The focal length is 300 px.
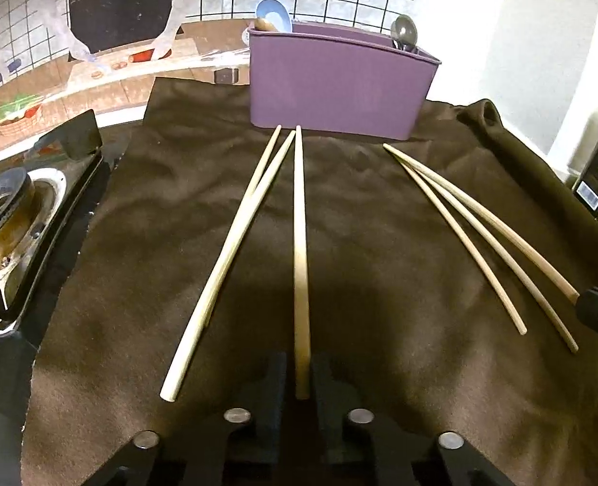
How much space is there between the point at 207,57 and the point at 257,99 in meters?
0.158

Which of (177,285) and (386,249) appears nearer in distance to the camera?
(177,285)

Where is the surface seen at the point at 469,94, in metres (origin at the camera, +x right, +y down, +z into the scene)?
(0.286, -0.264, 0.399)

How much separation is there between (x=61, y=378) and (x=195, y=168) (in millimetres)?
170

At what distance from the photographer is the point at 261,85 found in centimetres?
25.4

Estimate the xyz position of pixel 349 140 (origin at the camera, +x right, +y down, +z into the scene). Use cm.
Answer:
(4.8, -9.7, 26.6)

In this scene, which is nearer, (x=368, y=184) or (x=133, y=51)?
(x=368, y=184)

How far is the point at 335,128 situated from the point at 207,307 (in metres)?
0.234

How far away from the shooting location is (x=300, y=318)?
14.0 centimetres

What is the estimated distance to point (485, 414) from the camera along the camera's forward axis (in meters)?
0.108

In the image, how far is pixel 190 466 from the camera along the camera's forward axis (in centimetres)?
5.0

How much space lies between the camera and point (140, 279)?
0.469 feet

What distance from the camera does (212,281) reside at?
14.4 cm

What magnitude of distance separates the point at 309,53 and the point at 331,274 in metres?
0.202

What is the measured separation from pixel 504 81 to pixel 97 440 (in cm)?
57.4

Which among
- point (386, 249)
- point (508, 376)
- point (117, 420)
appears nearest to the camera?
point (117, 420)

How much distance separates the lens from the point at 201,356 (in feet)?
0.397

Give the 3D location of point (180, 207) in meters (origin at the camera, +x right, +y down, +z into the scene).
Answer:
(-0.078, -0.025, 0.186)

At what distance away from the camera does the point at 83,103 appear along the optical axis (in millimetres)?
322

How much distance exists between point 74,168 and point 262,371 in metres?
0.254

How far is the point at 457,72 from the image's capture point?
37.5 cm

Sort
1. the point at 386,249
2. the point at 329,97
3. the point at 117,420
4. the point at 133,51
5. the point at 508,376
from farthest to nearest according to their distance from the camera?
1. the point at 133,51
2. the point at 329,97
3. the point at 386,249
4. the point at 508,376
5. the point at 117,420
